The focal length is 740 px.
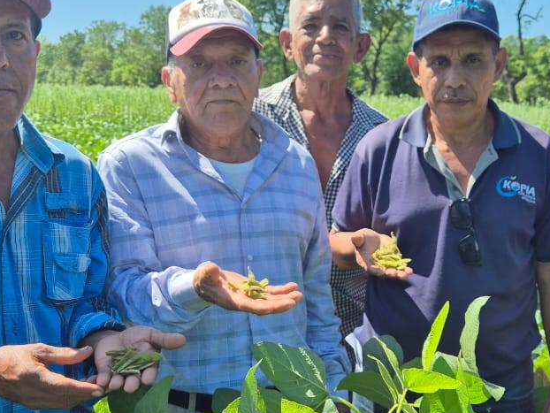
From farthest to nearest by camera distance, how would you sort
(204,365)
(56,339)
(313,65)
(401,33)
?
(401,33) → (313,65) → (204,365) → (56,339)

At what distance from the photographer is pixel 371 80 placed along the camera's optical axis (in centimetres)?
4388

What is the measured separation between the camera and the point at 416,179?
218 cm

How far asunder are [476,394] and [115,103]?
22.2 m

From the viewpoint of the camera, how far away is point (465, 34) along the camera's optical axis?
2.13 metres

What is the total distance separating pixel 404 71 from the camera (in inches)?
1861

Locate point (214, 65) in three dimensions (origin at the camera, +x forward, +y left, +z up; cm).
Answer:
(205, 17, 39)

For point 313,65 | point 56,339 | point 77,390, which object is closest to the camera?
point 77,390

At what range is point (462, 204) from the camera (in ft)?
6.90

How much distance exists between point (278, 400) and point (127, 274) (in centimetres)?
83

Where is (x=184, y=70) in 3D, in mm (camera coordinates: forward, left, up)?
(2067, 251, 380)

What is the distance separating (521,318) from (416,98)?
103ft

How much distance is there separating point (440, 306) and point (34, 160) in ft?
3.79

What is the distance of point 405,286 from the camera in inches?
85.5

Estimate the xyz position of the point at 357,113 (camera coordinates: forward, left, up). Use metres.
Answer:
(3.12, -0.35, 0.40)

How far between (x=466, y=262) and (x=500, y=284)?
0.11 meters

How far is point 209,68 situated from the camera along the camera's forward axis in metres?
2.05

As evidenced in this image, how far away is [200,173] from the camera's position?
203 cm

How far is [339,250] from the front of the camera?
2274 mm

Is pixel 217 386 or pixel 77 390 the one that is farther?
pixel 217 386

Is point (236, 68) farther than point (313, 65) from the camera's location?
No

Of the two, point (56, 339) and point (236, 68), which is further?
point (236, 68)

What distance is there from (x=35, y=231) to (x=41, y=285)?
12 centimetres
